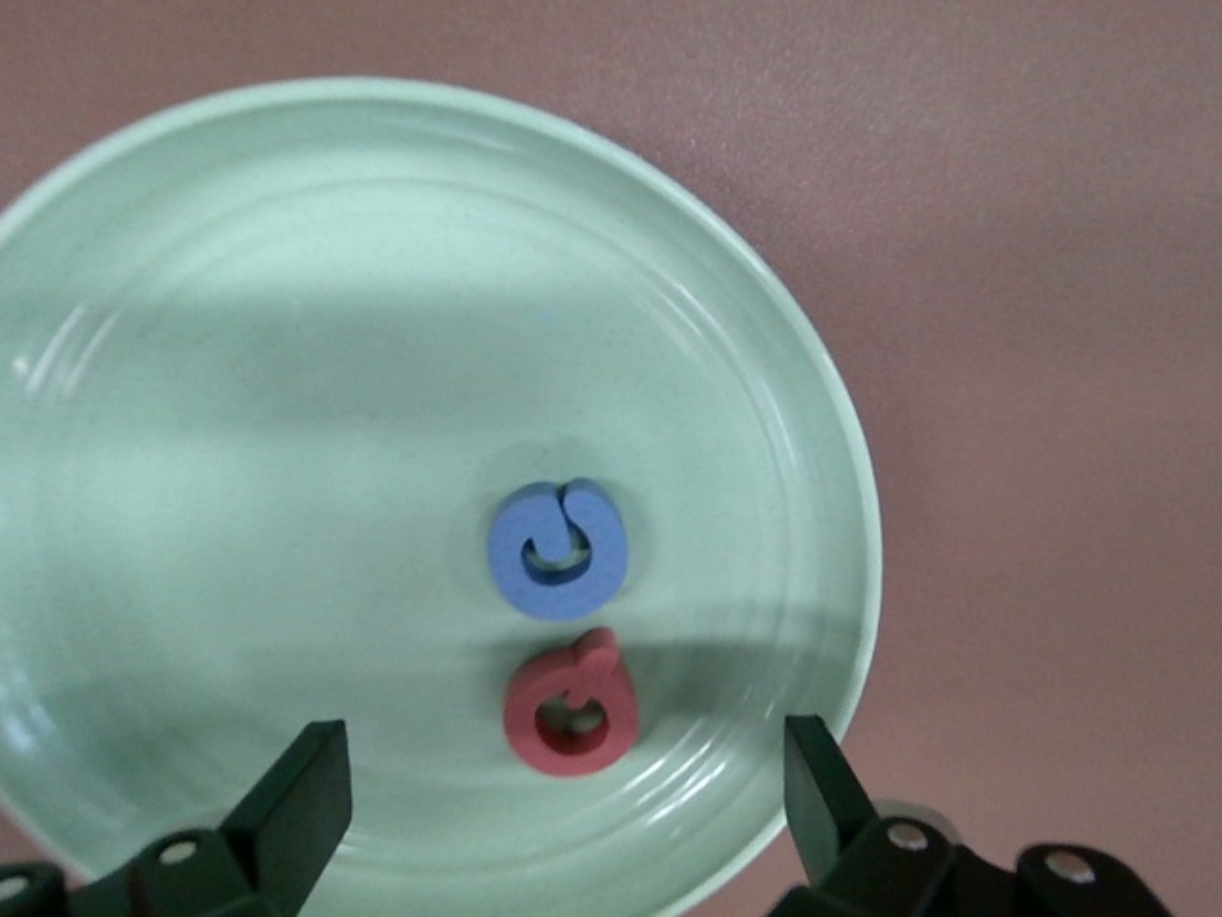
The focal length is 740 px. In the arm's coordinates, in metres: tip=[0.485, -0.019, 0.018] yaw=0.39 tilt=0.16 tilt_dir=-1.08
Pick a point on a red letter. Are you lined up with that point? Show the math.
Red letter: at (566, 703)
Going straight down, the gripper lands at: (568, 705)
Offset right in the image ≈ 0.000 m
Offset up in the image ≈ -0.003 m
Image right, in the arm's axes = (cos(yaw), sin(yaw)) = (cos(0.39), sin(0.39)) = (0.925, 0.380)
Image up, in the arm's axes = (-sin(yaw), cos(yaw)) = (-0.380, 0.925)
Move = offset right × image right + offset up × image up = 0.000 × (0.925, 0.380) + (-0.003) × (-0.380, 0.925) = (0.001, -0.003) m
Goal = tip + move = (0.485, -0.019) + (0.001, -0.003) = (0.486, -0.022) m
Distance to move = √(0.001² + (-0.003)²) = 0.003 m
Lined up (within 0.02 m)? 0.003 < 0.02, so yes
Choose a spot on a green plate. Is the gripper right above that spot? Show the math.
Green plate: at (230, 383)
Going straight down, the gripper lands at: (568, 705)
Offset right in the image ≈ -0.071 m
Offset up in the image ≈ 0.076 m
Image right, in the arm's axes = (cos(yaw), sin(yaw)) = (cos(0.39), sin(0.39)) = (0.925, 0.380)
Image up, in the arm's axes = (-sin(yaw), cos(yaw)) = (-0.380, 0.925)
Move = offset right × image right + offset up × image up = -0.071 × (0.925, 0.380) + 0.076 × (-0.380, 0.925) = (-0.095, 0.043) m
Goal = tip + move = (0.485, -0.019) + (-0.095, 0.043) = (0.390, 0.024) m
Distance to move = √((-0.095)² + 0.043²) = 0.104 m
Lined up (within 0.02 m)? 0.104 ≥ 0.02, so no
